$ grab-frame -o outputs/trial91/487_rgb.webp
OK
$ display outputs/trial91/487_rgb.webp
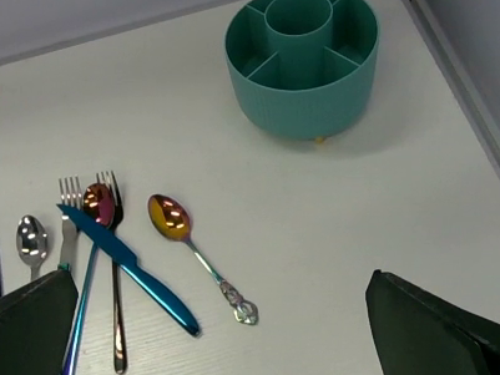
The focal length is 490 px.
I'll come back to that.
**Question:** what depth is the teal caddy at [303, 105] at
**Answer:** 46.1 cm

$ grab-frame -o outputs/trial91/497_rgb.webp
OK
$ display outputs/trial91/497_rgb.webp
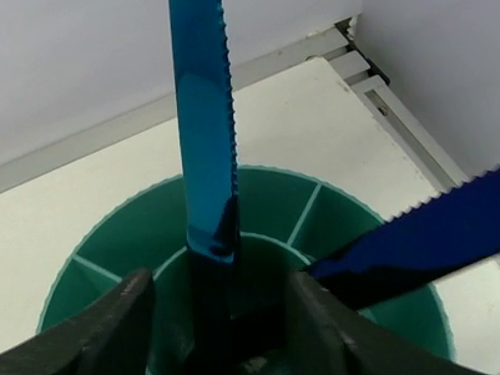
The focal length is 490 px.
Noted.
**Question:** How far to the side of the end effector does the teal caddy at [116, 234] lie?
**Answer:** left: 4.3 cm

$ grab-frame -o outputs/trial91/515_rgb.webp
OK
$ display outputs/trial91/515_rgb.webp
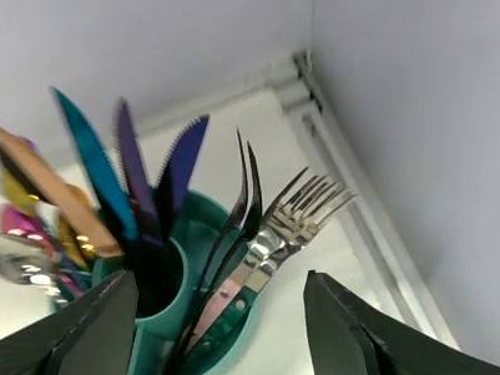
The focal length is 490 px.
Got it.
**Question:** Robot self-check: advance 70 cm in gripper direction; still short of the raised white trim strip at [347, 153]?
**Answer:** no

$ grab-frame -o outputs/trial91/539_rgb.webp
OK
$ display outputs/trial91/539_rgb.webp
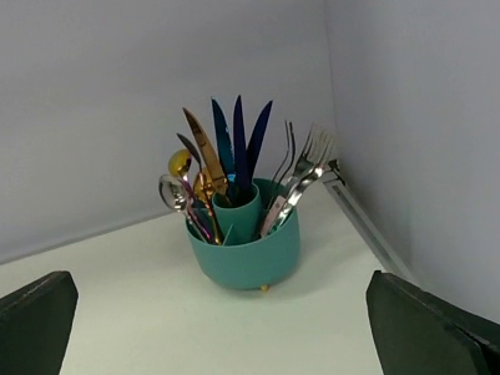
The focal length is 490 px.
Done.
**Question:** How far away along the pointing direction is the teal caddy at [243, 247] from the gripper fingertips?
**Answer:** 27.7 cm

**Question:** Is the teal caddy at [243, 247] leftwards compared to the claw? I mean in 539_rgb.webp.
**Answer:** no

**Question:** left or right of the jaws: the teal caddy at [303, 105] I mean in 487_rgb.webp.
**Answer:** right

